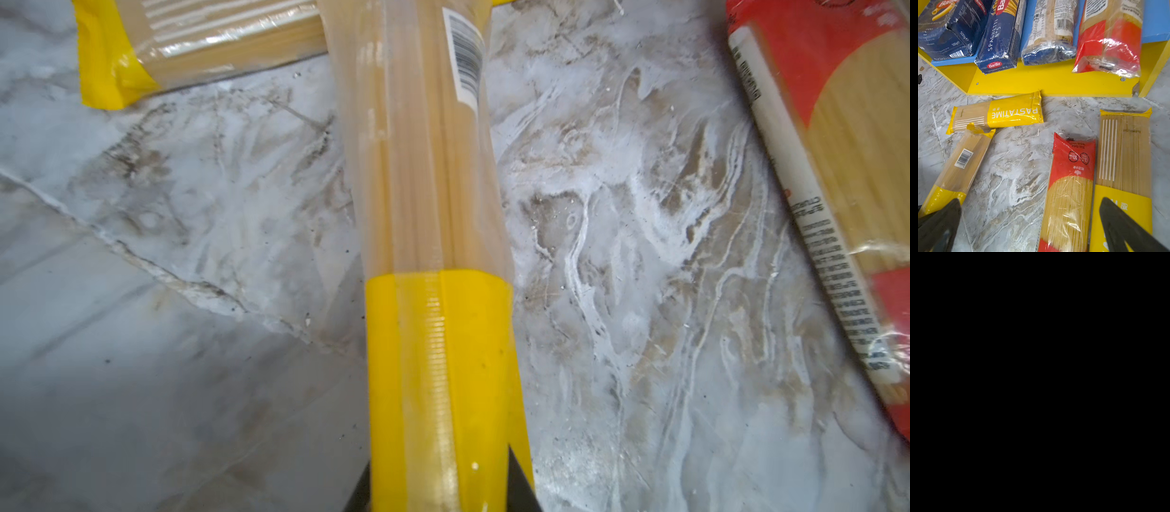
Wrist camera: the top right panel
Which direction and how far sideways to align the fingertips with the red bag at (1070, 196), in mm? 71 right
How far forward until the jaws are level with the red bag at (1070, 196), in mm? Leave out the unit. 104
